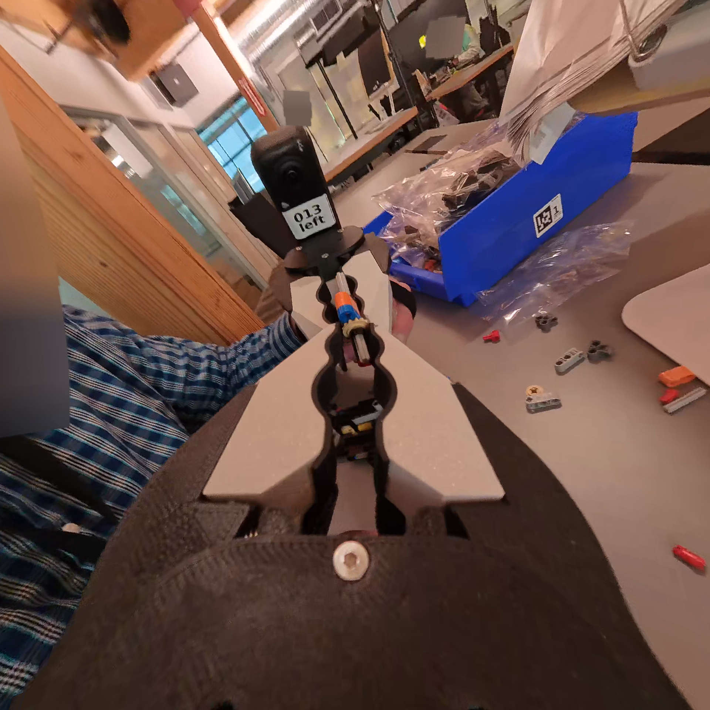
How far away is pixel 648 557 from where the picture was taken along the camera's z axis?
0.489ft

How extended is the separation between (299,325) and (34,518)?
8.51 inches

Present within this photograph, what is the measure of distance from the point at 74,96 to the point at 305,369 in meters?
4.50

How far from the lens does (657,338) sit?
0.21 metres

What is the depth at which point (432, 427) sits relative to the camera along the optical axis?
0.08 m

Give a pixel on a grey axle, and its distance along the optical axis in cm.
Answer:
(361, 349), 13.3 cm

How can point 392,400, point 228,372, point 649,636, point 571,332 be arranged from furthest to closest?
point 228,372 → point 571,332 → point 649,636 → point 392,400

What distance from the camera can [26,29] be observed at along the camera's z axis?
266.9cm

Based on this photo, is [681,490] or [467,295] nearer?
[681,490]

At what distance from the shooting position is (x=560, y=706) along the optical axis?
0.120ft

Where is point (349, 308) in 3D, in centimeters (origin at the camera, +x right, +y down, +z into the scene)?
(-0.3, -2.2, 14.4)

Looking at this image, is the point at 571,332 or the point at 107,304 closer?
the point at 571,332

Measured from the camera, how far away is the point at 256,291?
444.8 centimetres

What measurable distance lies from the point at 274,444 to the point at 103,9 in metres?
5.68

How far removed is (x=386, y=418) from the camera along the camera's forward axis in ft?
0.27

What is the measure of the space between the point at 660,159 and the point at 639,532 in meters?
0.46

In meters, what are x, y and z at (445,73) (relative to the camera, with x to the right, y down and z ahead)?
(1.261, -3.911, 4.137)

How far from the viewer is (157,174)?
3669 millimetres

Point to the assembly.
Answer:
(355, 418)
